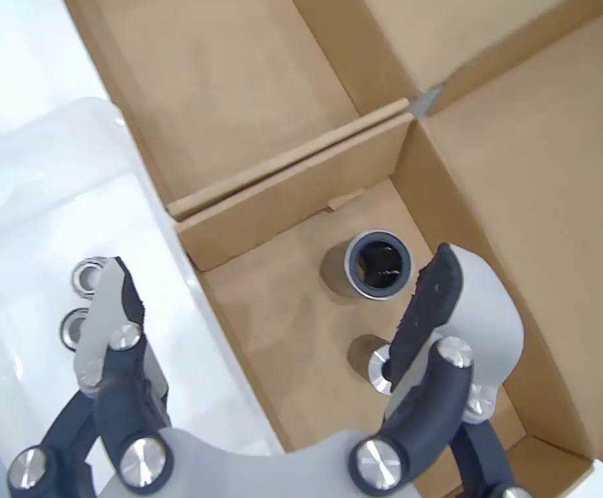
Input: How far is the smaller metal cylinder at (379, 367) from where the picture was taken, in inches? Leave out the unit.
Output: 9.2
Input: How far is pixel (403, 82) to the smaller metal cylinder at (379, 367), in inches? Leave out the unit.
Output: 8.8
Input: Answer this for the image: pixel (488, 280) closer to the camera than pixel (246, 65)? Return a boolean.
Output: true
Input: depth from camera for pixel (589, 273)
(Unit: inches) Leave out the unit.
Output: 8.5
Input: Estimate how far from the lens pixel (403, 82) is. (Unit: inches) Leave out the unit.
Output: 9.9
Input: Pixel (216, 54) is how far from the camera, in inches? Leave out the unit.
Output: 11.5
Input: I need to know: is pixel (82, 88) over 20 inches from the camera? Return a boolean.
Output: false
